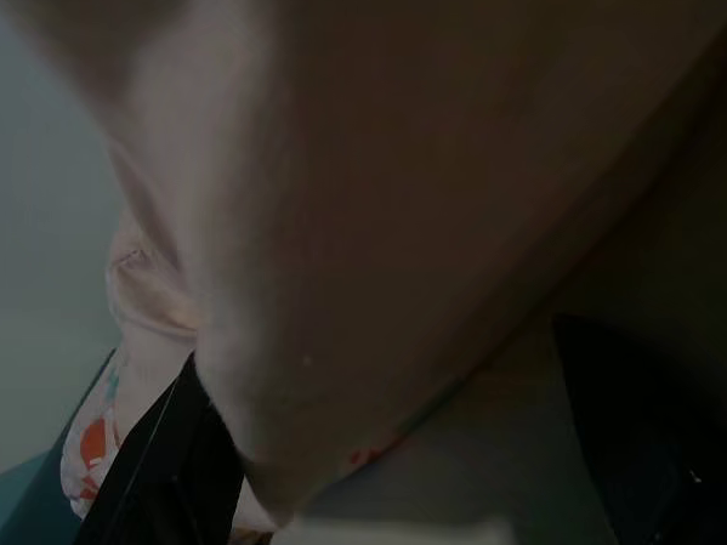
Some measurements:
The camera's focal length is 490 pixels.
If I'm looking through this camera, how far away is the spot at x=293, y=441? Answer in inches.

Looks like 3.2 in.

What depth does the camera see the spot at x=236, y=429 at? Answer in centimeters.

Estimated at 7.7 cm.

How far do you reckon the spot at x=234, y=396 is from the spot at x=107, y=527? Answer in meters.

Roughly 0.022 m in a straight line.

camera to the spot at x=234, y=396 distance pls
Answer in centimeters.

Around 7.3 cm.

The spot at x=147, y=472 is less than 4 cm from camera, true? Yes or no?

no

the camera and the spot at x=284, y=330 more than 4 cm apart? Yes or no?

yes

